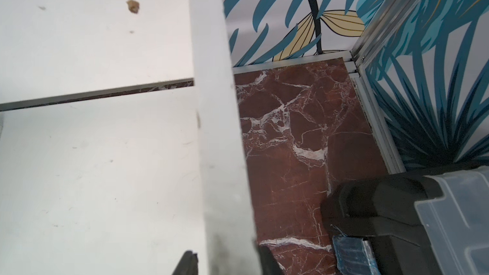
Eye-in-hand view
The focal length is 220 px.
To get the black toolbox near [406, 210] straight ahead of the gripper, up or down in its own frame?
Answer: down
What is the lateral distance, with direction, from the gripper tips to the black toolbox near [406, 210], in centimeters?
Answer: right: 18.1 centimeters
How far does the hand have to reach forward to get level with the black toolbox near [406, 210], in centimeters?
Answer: 10.1 centimeters
